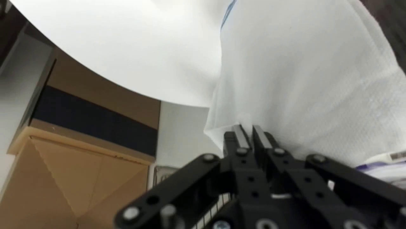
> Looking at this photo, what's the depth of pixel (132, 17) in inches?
Looks like 19.4 in.
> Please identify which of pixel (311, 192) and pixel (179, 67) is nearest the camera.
Pixel (311, 192) sits closer.
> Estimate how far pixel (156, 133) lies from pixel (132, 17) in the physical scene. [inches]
I'd say 33.3 in.
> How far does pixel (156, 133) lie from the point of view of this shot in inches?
Estimated at 50.2 in.
